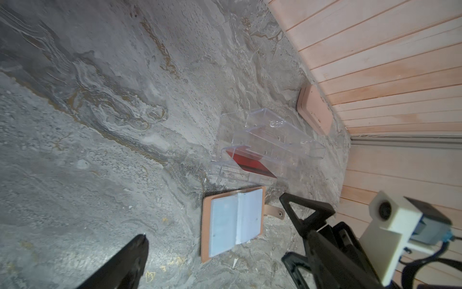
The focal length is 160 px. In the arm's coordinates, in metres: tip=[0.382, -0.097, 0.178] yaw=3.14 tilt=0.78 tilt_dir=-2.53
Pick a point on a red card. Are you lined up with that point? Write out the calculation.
Red card: at (250, 162)
Going straight down, the gripper lands at: (152, 182)
Offset right in the image ≈ 0.189 m
Offset up in the image ≈ 0.008 m
Image right, in the arm's axes = (cos(yaw), sin(yaw)) = (cos(3.14), sin(3.14)) = (-1.000, 0.002)
Image up, in the arm's axes = (-sin(yaw), cos(yaw)) = (-0.002, -1.000)
Move = offset right × image right + offset up × image up = 0.189 × (-1.000, 0.002) + 0.008 × (-0.002, -1.000) = (-0.189, -0.008) m
Target = tip + move = (0.382, -0.097) + (-0.189, -0.008) = (0.193, -0.105) m
Length of the move = √((-0.189)² + (-0.008)²) = 0.189 m
Lined up (within 0.02 m)? 0.189 ≥ 0.02, so no
